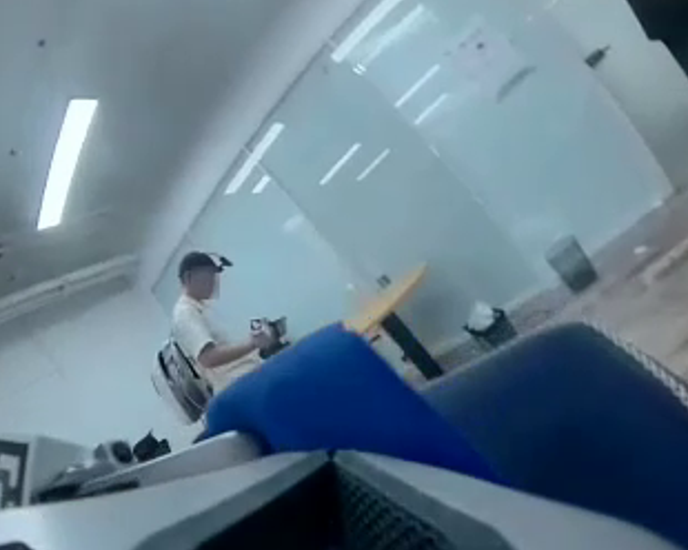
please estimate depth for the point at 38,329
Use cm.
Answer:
I'd say 270.2 centimeters.
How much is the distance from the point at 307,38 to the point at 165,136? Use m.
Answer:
~1.703 meters
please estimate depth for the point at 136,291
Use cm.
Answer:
I'd say 366.1 centimeters.
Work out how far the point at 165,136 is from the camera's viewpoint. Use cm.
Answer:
Estimated at 297.6 centimeters.
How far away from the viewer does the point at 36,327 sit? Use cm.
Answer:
Looks like 269.2 centimeters.
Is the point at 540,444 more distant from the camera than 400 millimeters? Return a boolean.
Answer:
false
